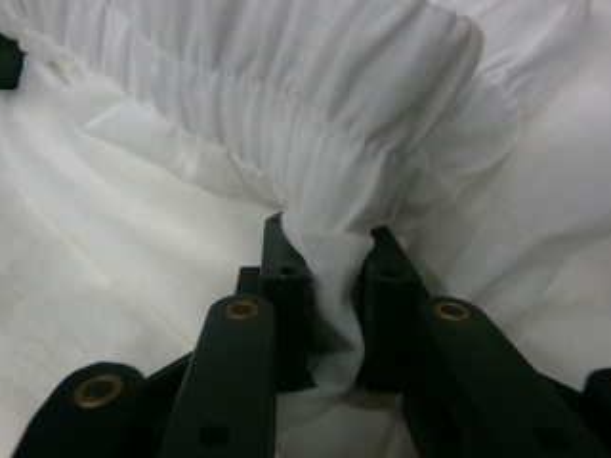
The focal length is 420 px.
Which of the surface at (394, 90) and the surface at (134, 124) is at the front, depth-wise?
The surface at (394, 90).
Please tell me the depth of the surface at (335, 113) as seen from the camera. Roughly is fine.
8 cm.
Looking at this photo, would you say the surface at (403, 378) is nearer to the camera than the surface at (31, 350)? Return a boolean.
True
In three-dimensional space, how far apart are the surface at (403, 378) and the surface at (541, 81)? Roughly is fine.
9 cm.
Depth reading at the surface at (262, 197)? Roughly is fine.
11 cm.
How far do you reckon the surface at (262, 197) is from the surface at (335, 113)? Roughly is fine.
4 cm.
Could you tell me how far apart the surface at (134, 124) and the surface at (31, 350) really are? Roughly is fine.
7 cm.
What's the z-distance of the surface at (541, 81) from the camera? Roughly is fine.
12 cm.
